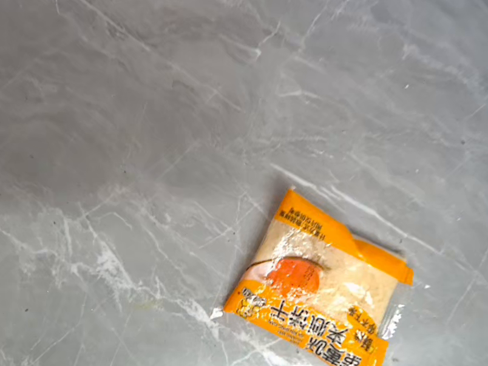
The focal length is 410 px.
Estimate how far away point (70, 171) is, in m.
0.238
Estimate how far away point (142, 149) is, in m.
0.243
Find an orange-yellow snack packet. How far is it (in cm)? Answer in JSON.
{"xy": [315, 288], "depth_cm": 23.5}
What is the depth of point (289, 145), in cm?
25.5
